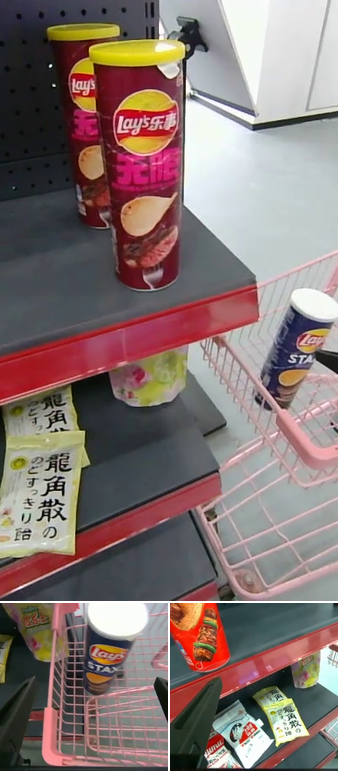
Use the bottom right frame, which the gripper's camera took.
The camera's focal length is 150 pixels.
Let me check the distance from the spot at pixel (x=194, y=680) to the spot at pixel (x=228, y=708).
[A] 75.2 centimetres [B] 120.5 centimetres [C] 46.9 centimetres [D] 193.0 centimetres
C

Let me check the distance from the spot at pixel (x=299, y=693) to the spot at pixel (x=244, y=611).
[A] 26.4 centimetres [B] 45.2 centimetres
B

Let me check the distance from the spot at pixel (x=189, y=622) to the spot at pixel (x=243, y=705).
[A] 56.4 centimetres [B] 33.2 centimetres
A

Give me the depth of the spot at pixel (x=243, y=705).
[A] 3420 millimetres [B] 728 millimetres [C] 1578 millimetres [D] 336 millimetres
B

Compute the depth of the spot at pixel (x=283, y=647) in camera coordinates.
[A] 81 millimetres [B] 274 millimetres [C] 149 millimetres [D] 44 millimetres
B

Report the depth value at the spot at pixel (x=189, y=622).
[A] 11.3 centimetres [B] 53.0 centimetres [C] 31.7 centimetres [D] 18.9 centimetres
D

